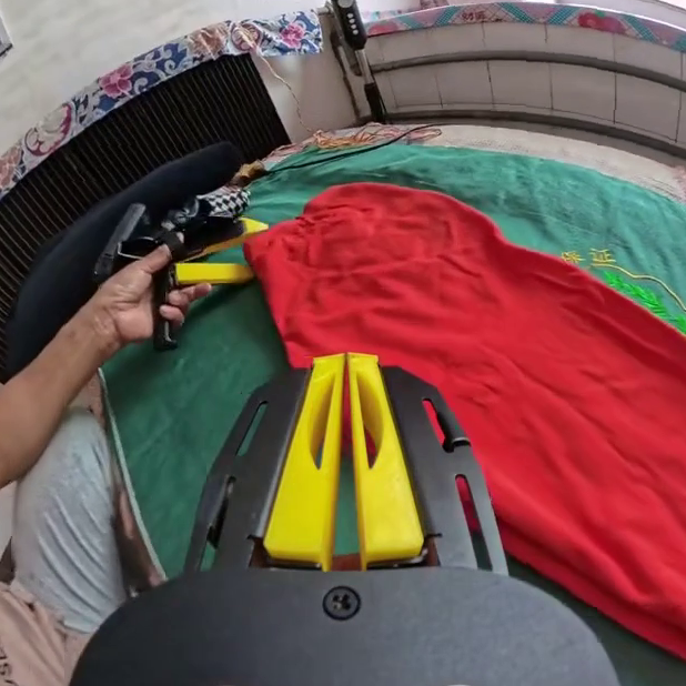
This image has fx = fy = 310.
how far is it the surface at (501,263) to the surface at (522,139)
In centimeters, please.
71.4 cm
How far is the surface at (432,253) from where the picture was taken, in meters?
0.479 m.
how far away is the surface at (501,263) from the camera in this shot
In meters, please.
It's about 0.427 m away.
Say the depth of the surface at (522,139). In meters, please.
0.776 m.
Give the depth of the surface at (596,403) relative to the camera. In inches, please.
The depth is 10.6 in.
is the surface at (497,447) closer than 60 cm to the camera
Yes.
